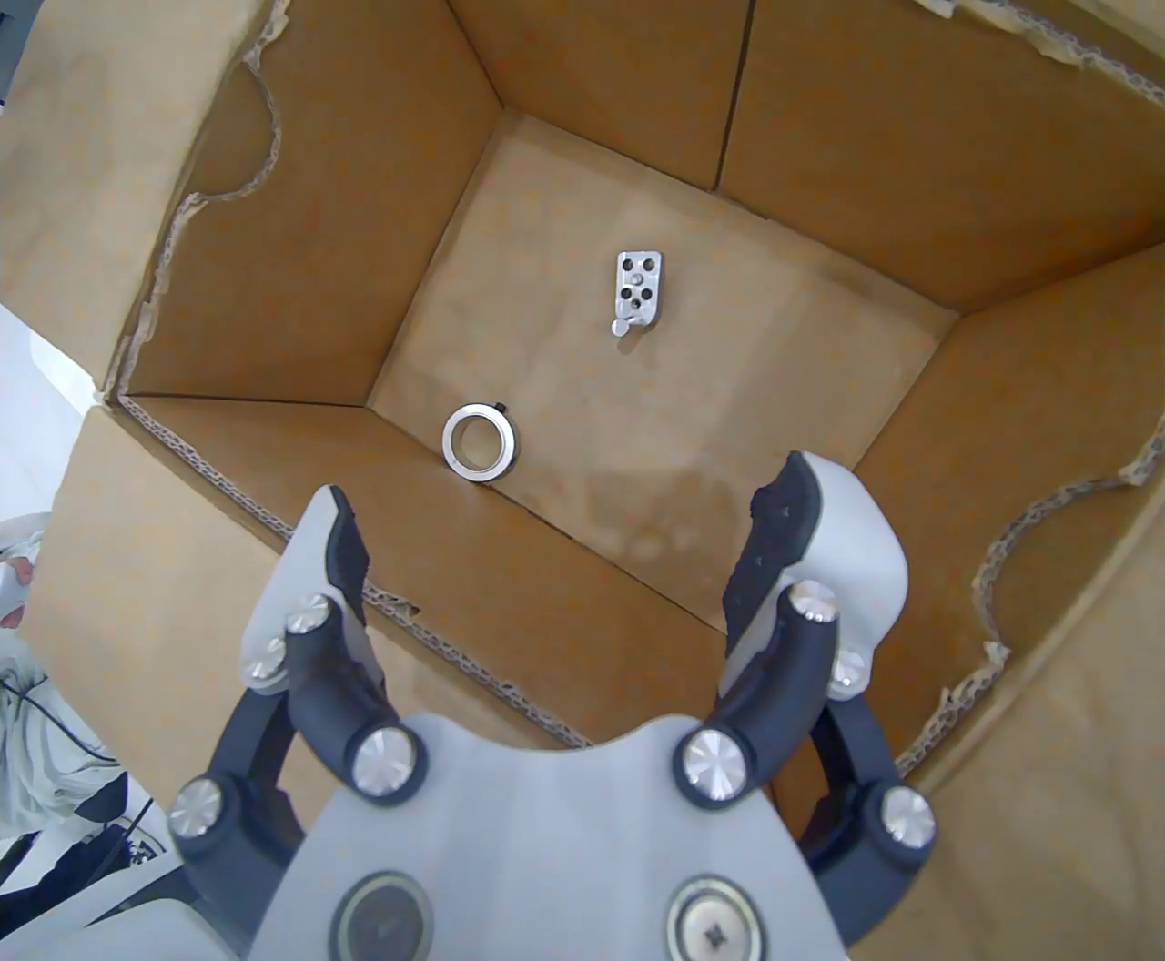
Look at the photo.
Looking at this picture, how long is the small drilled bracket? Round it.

About 4 cm

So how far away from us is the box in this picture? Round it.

About 20 cm

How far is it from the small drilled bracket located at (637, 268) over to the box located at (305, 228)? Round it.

About 17 cm

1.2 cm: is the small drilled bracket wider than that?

Yes

